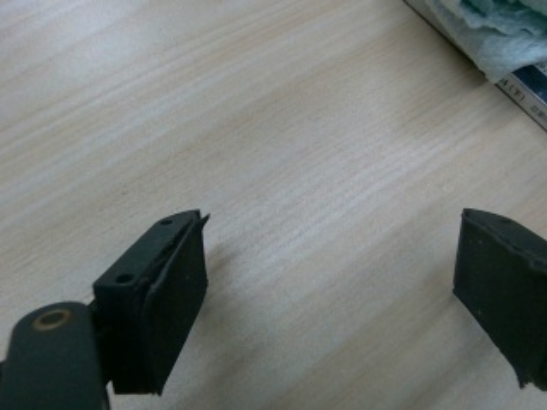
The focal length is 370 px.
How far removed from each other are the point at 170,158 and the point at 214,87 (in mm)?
32

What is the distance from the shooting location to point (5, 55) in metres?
0.149

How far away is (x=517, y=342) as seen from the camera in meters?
0.067

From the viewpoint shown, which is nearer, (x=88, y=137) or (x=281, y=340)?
(x=281, y=340)

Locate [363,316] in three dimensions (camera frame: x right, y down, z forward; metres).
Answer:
(0.026, 0.032, 0.104)

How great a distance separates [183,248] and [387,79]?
99mm

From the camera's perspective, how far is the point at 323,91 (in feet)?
0.439

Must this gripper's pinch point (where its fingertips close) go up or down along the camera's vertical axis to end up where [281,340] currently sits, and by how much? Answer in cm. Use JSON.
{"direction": "down", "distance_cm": 3.0}

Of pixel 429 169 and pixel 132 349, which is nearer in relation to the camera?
pixel 132 349

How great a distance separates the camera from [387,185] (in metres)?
0.119

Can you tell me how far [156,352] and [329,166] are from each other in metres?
0.078

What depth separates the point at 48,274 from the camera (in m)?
0.115

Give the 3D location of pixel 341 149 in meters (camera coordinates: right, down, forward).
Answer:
(0.023, -0.019, 0.125)

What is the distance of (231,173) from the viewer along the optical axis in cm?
12.4

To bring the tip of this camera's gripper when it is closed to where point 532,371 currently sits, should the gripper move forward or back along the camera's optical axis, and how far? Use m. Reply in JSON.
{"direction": "back", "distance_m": 0.049}

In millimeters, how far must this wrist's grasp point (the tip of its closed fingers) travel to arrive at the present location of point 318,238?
5

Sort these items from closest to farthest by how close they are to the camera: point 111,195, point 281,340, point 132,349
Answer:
point 132,349 < point 281,340 < point 111,195

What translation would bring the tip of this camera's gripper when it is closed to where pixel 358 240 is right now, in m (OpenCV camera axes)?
(0.007, 0.003, 0.000)

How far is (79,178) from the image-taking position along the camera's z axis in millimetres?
126

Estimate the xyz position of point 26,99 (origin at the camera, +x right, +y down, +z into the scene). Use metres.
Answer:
(-0.089, -0.038, 0.140)

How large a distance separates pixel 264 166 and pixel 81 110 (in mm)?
70

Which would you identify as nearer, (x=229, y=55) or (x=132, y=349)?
(x=132, y=349)

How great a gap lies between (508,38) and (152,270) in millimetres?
139

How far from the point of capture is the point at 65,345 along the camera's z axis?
0.186ft

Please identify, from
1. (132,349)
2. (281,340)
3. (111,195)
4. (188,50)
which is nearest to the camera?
(132,349)

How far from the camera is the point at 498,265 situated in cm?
7.2
